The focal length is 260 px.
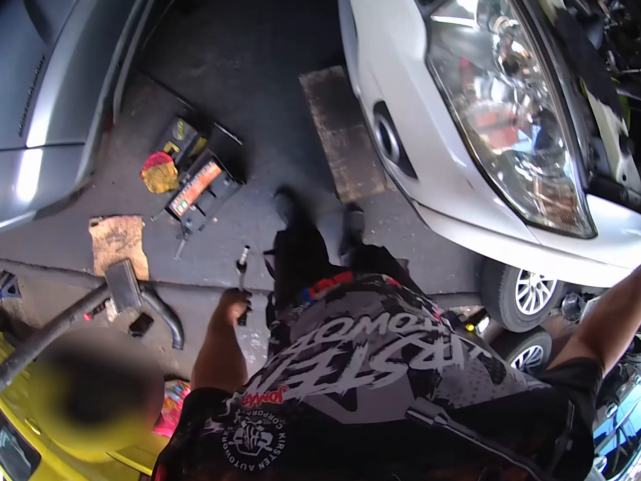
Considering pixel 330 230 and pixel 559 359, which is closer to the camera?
pixel 559 359

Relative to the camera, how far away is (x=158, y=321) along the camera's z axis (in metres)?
1.399

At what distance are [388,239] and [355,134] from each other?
0.627 metres

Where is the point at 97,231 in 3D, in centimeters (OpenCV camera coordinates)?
(-144.8, -7.7, 125.0)

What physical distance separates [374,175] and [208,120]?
0.897 m

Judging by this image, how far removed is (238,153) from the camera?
4.038 ft

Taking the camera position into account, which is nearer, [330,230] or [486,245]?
[486,245]

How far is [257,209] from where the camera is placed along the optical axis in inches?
50.46

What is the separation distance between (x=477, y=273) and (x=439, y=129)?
61.20 inches

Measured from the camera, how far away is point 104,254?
49.72 inches

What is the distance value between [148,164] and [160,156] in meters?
0.119

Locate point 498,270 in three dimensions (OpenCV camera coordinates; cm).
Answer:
(102.2, 16.0, 125.3)

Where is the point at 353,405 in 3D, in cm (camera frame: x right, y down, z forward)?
(2.6, 13.1, 18.0)

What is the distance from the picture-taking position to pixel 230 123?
1.204 m

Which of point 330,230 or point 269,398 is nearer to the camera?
point 269,398

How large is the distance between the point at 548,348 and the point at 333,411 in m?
2.501

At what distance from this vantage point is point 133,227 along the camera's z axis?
1259mm

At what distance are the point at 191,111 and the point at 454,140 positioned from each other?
1318 millimetres

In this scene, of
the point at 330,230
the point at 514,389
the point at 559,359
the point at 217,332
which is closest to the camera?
the point at 514,389

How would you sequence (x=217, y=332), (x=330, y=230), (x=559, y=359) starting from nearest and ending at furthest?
(x=559, y=359), (x=217, y=332), (x=330, y=230)

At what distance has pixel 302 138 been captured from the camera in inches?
49.01

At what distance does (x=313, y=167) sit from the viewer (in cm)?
127.9

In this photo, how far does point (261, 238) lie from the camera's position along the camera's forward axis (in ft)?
4.343
